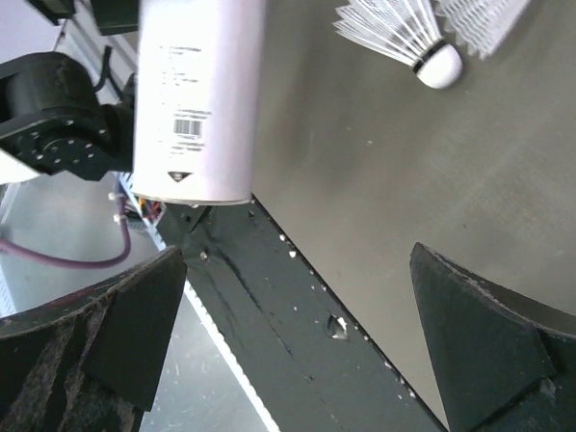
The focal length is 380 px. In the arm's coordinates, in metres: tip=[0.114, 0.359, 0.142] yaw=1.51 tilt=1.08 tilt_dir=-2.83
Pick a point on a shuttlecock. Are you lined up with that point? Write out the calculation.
Shuttlecock: at (388, 17)
Going straight down, the gripper lands at: (407, 248)
Offset right in the picture ≈ 0.009 m, after correcting for the viewing angle (in raw pixels, the point is left of the landing spot)
Offset up in the picture ≈ 0.138 m
Picture right, in the arm's axes = (cos(yaw), sin(yaw)) = (cos(1.51), sin(1.51)) = (0.061, 0.998)
Picture up, in the arm's axes = (-sin(yaw), cos(yaw)) = (-0.998, 0.061)
Move = offset right × picture right + offset up × picture up = 0.009 × (0.061, 0.998) + 0.138 × (-0.998, 0.061) = (-0.137, 0.017) m
Target = tip + move = (0.114, 0.359) + (-0.137, 0.017) = (-0.023, 0.376) m
Length of the move = √((-0.137)² + 0.017²) = 0.138 m
Lined up (within 0.02 m)? 0.138 ≥ 0.02, so no
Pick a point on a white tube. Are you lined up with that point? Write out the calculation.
White tube: at (199, 32)
Going straight down, the gripper lands at: (407, 248)
Offset right in the picture ≈ -0.055 m
Offset up in the picture ≈ 0.106 m
Picture right, in the arm's axes = (cos(yaw), sin(yaw)) = (cos(1.51), sin(1.51)) = (0.061, 0.998)
Picture up, in the arm's axes = (-sin(yaw), cos(yaw)) = (-0.998, 0.061)
Move = offset right × picture right + offset up × picture up = -0.055 × (0.061, 0.998) + 0.106 × (-0.998, 0.061) = (-0.109, -0.048) m
Target = tip + move = (0.114, 0.359) + (-0.109, -0.048) = (0.005, 0.311) m
Length of the move = √((-0.109)² + (-0.048)²) = 0.119 m
Lined up (within 0.02 m)? 0.119 ≥ 0.02, so no
